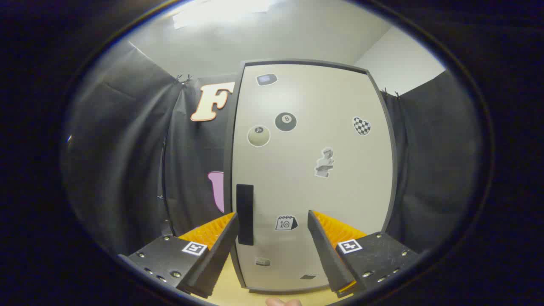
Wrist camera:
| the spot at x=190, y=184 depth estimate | 24.1 inches |
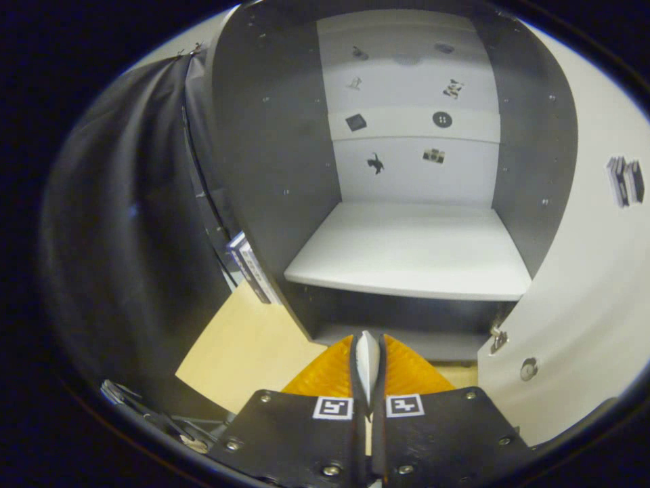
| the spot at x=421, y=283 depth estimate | 9.6 inches |
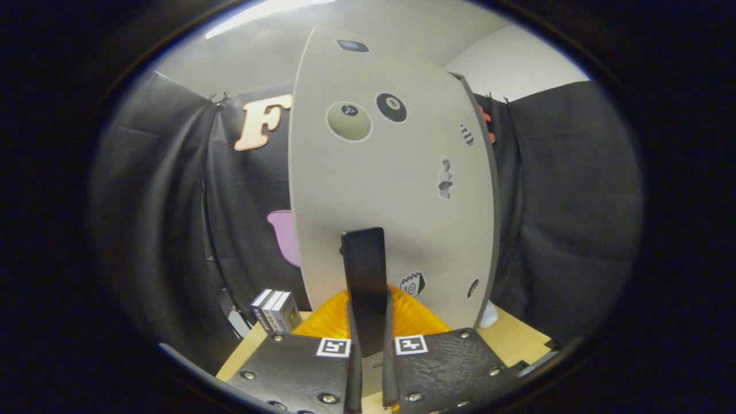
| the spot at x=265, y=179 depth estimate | 24.4 inches |
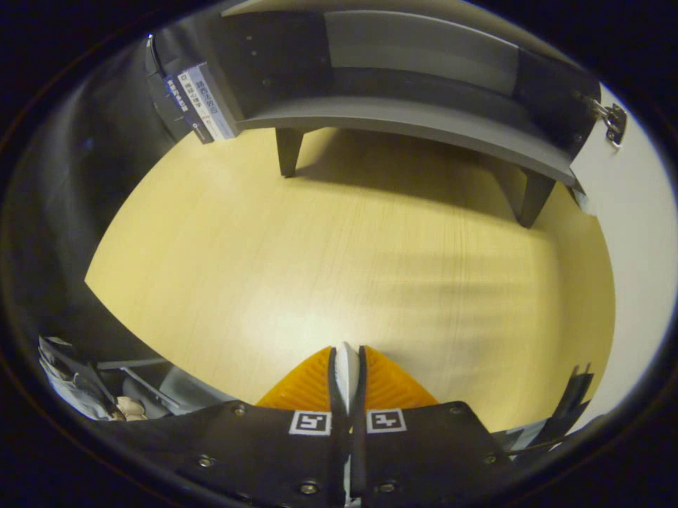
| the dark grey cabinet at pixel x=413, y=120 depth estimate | 6.3 inches |
